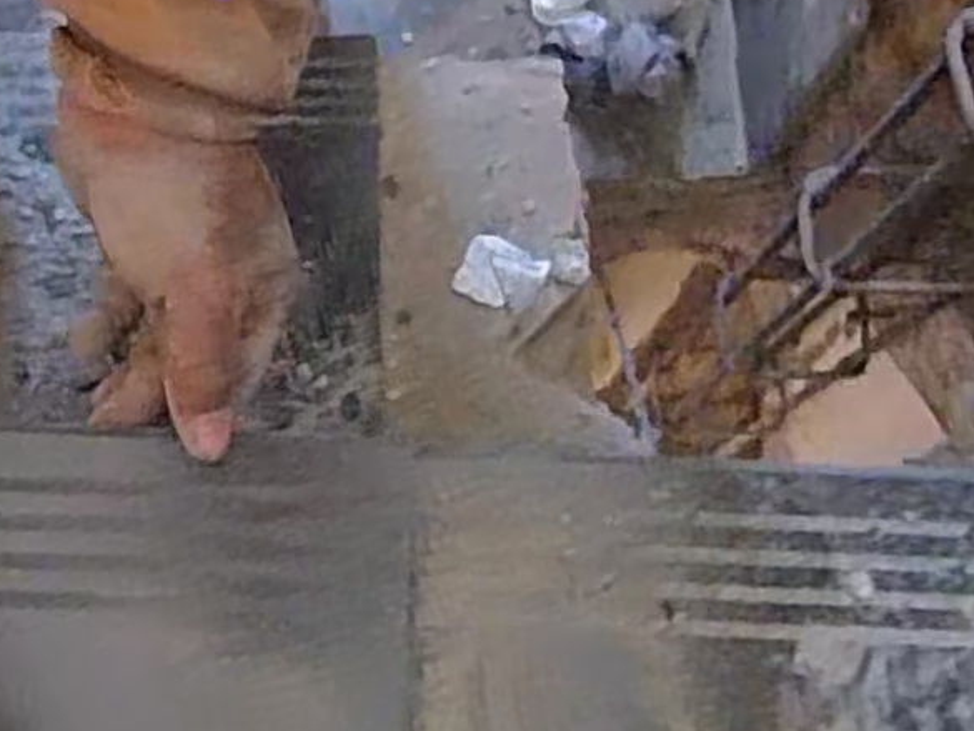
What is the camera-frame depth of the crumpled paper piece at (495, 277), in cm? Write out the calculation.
Edge pixels: (464, 250), (544, 290)
Real size across the view ~ 4.9 cm
Apparent size = sqrt((544 - 464)**2 + (290 - 250)**2) = 89 px
Focal length ~ 1200 px
Depth = focal length * real size / apparent size = 1200 * 4.9 / 89 = 66.1 cm
